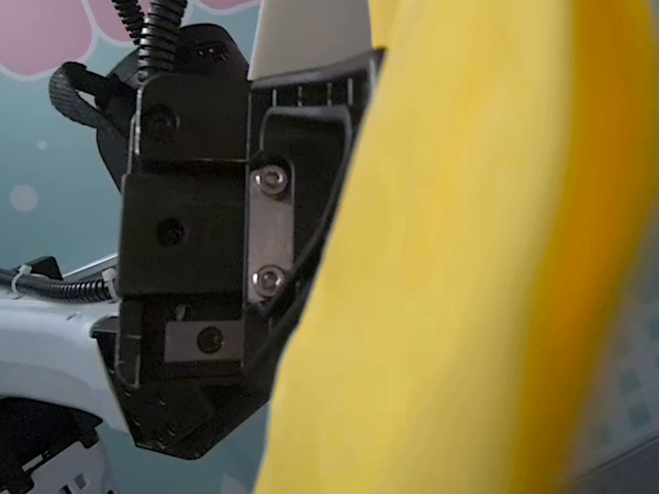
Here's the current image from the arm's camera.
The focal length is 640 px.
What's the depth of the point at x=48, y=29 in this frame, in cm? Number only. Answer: 73.8
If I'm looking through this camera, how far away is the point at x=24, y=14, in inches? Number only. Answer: 29.0
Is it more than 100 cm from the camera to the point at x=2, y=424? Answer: no
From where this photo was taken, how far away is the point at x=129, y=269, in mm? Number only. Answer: 157
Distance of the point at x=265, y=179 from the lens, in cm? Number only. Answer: 14.7
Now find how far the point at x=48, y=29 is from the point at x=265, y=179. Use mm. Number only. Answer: 685
